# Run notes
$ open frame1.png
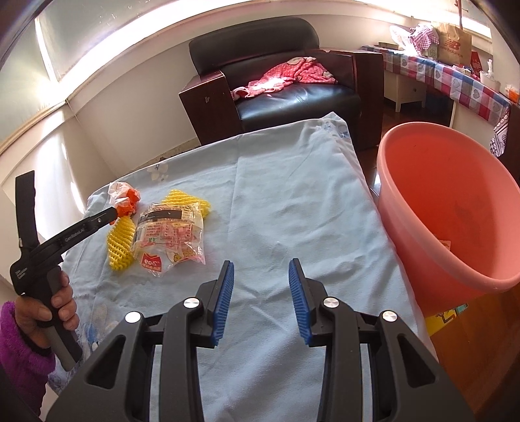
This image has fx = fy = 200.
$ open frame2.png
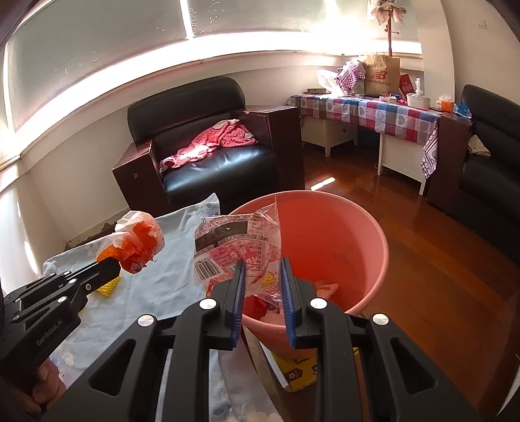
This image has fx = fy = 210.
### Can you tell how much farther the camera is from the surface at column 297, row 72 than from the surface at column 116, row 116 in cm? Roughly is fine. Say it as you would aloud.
fifty centimetres

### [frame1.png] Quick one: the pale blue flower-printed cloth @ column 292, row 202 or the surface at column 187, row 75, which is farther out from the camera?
the surface at column 187, row 75

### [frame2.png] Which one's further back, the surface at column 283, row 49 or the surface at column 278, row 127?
the surface at column 283, row 49

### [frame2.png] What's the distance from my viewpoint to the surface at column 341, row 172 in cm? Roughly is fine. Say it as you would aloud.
one hundred forty-two centimetres

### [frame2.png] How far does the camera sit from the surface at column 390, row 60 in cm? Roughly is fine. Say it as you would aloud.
one hundred one centimetres

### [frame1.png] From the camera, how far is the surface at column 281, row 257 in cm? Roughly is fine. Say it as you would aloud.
seventeen centimetres

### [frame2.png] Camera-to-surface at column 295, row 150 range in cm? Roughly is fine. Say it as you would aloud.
one hundred three centimetres

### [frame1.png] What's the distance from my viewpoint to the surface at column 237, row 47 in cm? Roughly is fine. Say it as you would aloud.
eighty-seven centimetres

